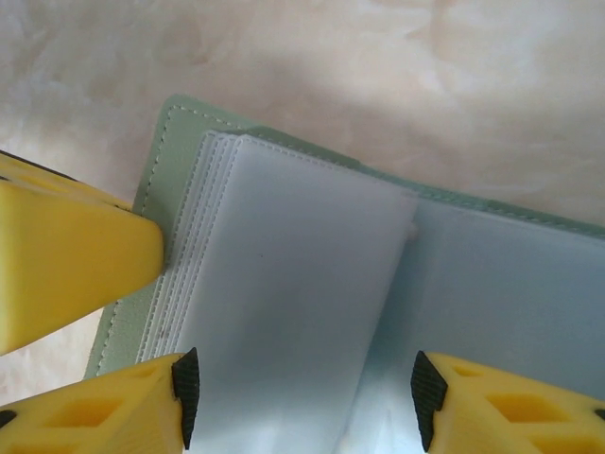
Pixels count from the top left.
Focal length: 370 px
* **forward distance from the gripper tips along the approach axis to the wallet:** 0.9in
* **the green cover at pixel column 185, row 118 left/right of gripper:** Left
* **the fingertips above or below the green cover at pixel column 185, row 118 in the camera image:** Below
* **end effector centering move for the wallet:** Right 0.2in; up 0.7in
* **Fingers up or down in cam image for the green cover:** Up
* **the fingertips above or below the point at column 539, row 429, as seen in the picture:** Above
